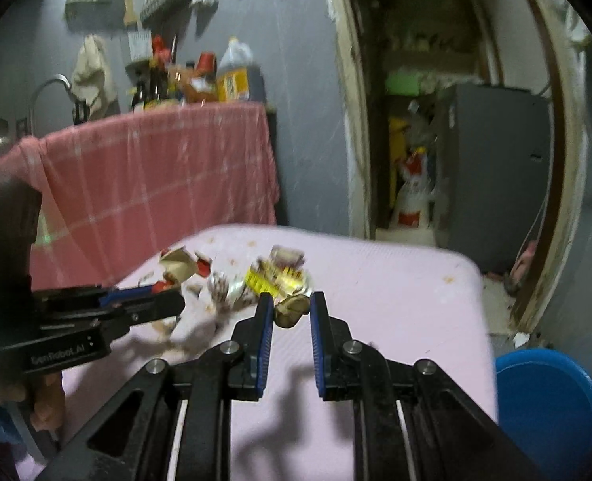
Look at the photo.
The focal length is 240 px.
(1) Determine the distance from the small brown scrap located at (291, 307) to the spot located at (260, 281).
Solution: 111 mm.
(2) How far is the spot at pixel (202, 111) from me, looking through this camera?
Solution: 414 mm.
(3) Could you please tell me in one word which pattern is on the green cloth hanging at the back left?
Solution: Pink
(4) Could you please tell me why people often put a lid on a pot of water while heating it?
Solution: A lid traps heat and steam, so the water boils sooner.
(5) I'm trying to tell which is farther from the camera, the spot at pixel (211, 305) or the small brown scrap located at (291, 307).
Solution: The spot at pixel (211, 305).
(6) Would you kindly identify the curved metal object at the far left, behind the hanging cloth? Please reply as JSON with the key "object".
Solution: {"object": "faucet"}
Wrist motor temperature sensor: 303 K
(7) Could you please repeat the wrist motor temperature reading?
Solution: The wrist motor temperature reading is 303 K.
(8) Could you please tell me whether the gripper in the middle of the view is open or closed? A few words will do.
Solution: Nearly closed, holding something
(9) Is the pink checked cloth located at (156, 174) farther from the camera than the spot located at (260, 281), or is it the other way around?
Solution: The pink checked cloth.
